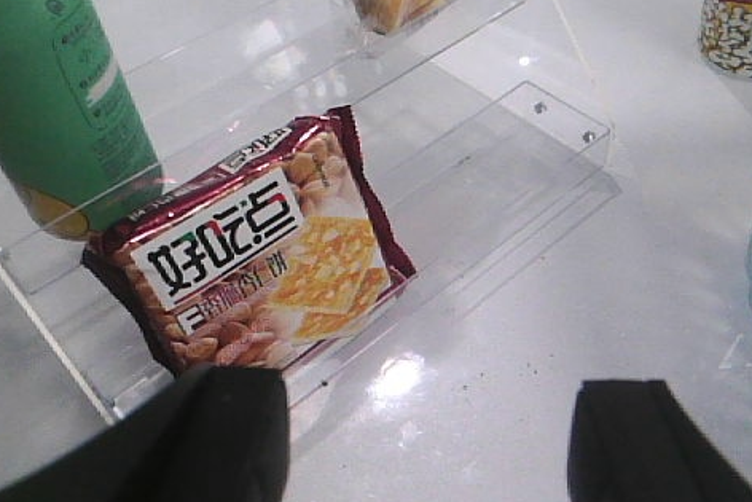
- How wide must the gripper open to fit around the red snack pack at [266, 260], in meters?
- roughly 0.136 meters
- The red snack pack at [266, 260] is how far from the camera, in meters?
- roughly 0.386 meters
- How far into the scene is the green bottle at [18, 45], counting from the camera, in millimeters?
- roughly 303 millimeters
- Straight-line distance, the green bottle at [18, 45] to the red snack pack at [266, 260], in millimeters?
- roughly 141 millimeters
